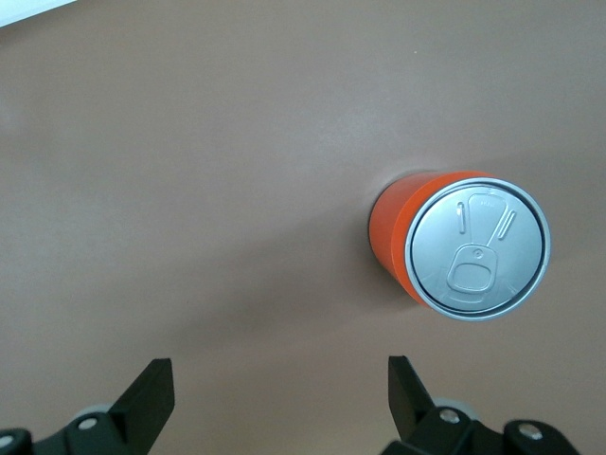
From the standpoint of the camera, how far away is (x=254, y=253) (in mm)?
627

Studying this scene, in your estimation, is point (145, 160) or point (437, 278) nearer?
point (437, 278)

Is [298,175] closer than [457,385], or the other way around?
[298,175]

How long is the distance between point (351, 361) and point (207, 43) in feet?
1.925

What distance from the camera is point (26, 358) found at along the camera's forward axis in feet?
2.173

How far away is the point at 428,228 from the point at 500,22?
39.4 cm

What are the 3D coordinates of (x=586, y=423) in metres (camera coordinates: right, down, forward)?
(0.505, 0.348, 0.654)

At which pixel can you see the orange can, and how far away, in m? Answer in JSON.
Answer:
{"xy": [402, 242], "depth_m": 0.426}

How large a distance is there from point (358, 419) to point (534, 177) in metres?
0.519

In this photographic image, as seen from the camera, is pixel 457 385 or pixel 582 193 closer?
pixel 582 193

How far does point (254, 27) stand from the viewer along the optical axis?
1.893ft

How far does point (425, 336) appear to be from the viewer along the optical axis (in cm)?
64.0

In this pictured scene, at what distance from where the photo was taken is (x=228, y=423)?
670 mm

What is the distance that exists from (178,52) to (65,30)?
0.609 ft

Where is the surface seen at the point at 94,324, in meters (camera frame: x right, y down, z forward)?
(-0.378, 0.171, 0.650)

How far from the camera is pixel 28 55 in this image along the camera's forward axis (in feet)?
1.940

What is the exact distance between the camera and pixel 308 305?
0.637 metres

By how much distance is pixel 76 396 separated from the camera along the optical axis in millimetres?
670
